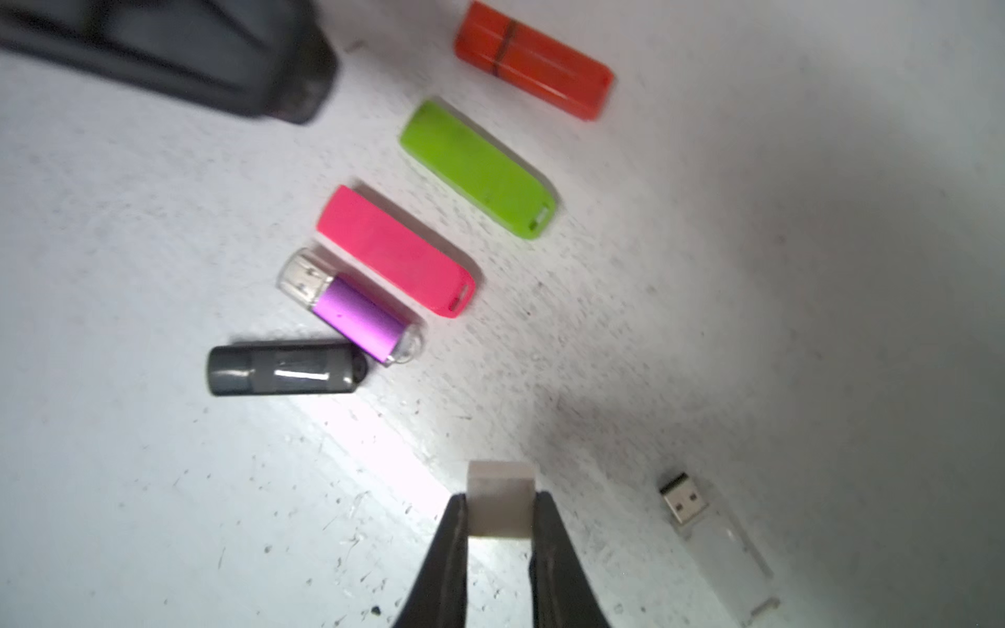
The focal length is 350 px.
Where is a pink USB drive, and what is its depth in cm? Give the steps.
Pixel: (375, 238)
Edges: (327, 205), (467, 302)
Apparent size = √((467 - 327)² + (302 - 205)²) = 170 px
True size ≈ 5.8 cm
Depth = focal length × true size / apparent size = 350 × 5.8 / 170 = 11.9 cm
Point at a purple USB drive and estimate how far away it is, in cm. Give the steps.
Pixel: (389, 338)
Edges: (285, 264), (414, 355)
Apparent size = √((414 - 285)² + (355 - 264)²) = 158 px
True size ≈ 5.4 cm
Depth = focal length × true size / apparent size = 350 × 5.4 / 158 = 12.0 cm
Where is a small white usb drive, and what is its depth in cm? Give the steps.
Pixel: (730, 563)
Edges: (696, 562), (742, 531)
Apparent size = √((742 - 696)² + (562 - 531)²) = 55 px
True size ≈ 2.0 cm
Depth = focal length × true size / apparent size = 350 × 2.0 / 55 = 12.7 cm
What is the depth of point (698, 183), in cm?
13.0
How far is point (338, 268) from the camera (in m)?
0.130
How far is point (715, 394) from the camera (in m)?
0.132
